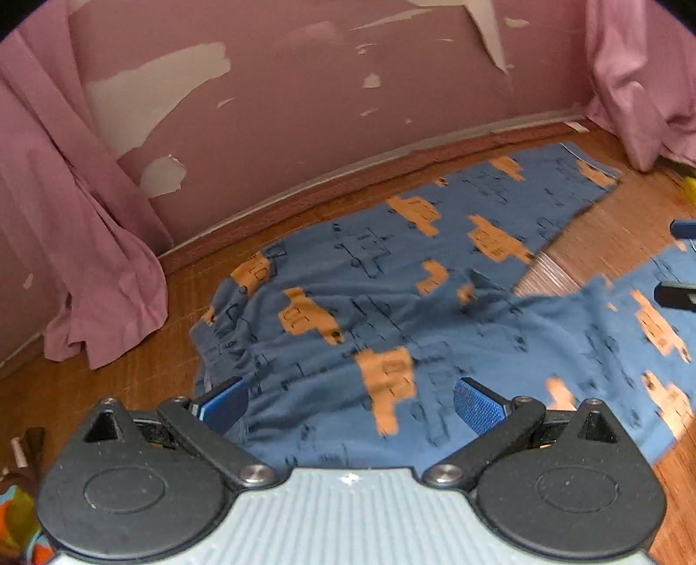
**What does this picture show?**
A black and grey gripper is held over blue fabric with an orange and dark printed pattern, spread on a wooden surface beside a peeling pink wall and pink curtains.

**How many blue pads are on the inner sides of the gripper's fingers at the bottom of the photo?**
There are two blue pads.

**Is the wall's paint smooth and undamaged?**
No, it's peeling.

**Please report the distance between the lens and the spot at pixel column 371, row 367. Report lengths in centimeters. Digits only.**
26.2

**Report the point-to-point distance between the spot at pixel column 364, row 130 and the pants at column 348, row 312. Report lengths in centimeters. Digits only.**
36.2

